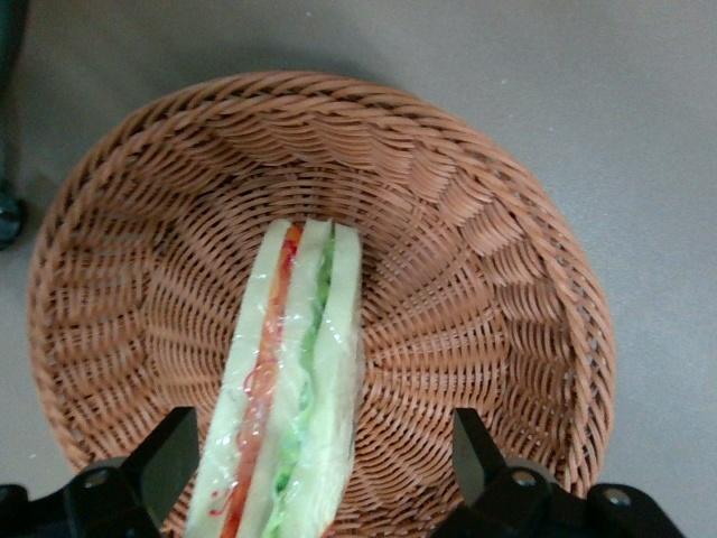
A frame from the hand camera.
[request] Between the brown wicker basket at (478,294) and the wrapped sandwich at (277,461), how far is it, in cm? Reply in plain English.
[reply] It's about 12.9 cm.
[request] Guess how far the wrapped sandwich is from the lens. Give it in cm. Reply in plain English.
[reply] I'd estimate 16.0 cm.
